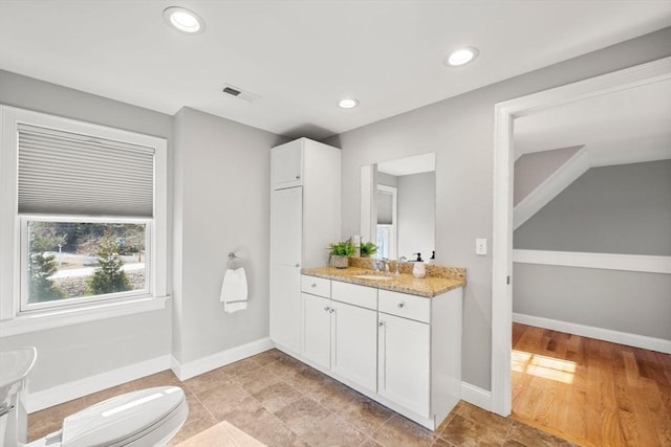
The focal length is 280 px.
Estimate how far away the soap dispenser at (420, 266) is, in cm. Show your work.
Opposite edges: (419, 252), (419, 277)
True size ~ 19.9 cm
Size in pixels = 277 - 252 = 25 px
Distance from the camera = focal length * true size / size in pixels = 280 * 19.9 / 25 = 222.9 cm
